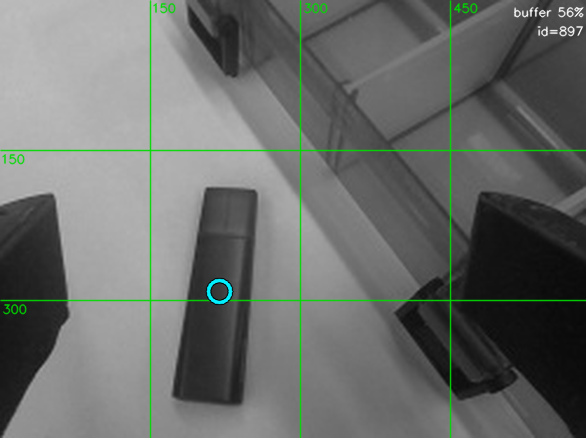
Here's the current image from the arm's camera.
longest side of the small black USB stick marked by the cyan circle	0.060 m.
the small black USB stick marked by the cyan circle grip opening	0.017 m.
